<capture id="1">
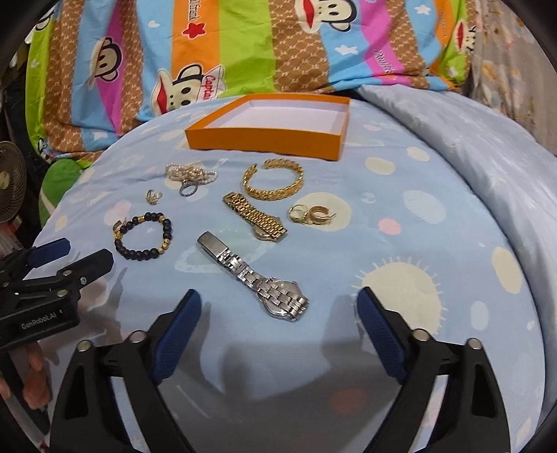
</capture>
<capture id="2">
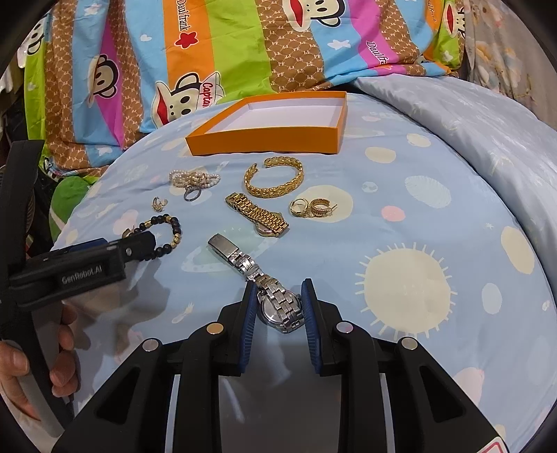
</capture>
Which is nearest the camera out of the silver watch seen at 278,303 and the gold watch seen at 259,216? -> the silver watch
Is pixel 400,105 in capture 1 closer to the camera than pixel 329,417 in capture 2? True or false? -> false
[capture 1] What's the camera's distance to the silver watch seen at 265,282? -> 13.0 cm
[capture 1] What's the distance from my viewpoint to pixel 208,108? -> 40.0 cm
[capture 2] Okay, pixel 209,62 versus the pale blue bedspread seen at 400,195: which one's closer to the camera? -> the pale blue bedspread seen at 400,195
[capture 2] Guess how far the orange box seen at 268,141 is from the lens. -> 23.3 cm
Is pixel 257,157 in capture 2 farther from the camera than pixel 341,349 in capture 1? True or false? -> true
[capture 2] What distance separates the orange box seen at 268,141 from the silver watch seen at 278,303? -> 18.8 cm
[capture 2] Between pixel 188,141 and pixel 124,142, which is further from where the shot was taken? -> pixel 124,142
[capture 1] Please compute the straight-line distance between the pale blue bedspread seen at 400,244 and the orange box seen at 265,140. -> 18.0 cm
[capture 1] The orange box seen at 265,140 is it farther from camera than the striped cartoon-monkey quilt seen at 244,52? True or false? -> false
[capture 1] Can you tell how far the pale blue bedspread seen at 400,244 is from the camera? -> 14.7 cm
